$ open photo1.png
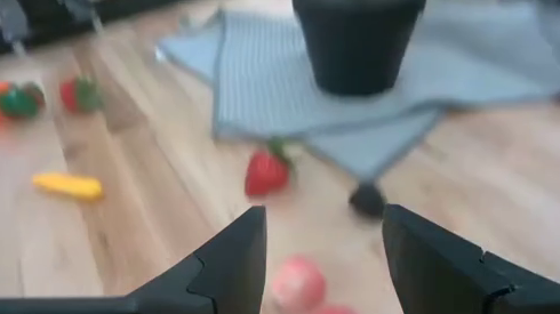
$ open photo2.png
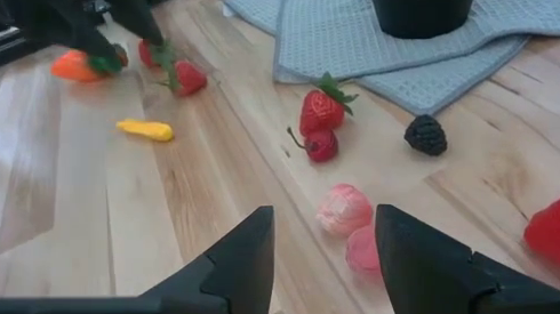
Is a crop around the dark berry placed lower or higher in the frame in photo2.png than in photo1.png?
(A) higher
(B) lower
A
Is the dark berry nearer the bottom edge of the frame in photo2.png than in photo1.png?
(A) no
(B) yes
A
